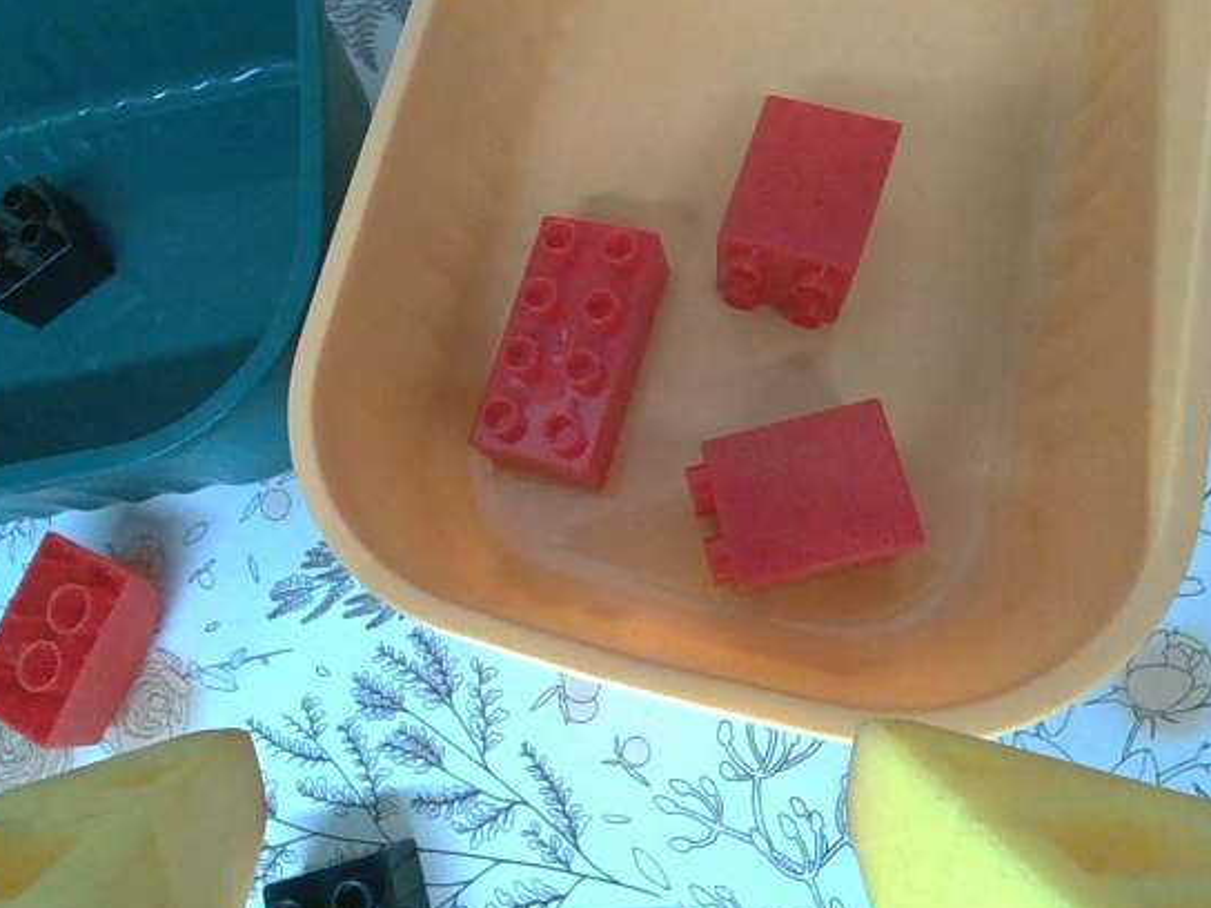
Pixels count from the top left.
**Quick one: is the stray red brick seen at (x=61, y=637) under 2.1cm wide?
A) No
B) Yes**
A

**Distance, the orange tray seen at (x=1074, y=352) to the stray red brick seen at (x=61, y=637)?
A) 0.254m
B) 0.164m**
A

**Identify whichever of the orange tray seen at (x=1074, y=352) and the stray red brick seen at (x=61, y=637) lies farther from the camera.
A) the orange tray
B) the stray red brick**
B

